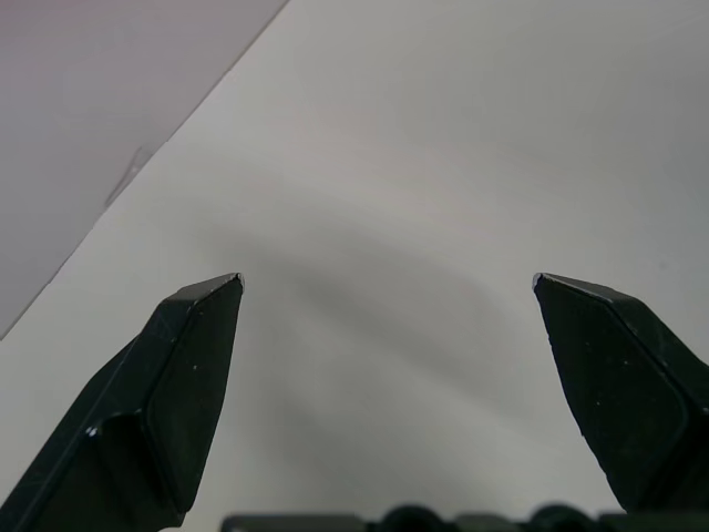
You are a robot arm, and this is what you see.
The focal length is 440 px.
Input: What's the depth of the spot at 177,100 in this frame?
Output: I'd say 24.8 centimetres.
Input: What is the depth value of the spot at 656,335?
Output: 6.8 centimetres or so.
Input: Tell me the distance from the viewpoint to the spot at 130,163.
Output: It's about 23.9 centimetres away.
Input: Determine whether the spot at 425,515 is located at a distance greater than 9 centimetres from the camera.
Output: No
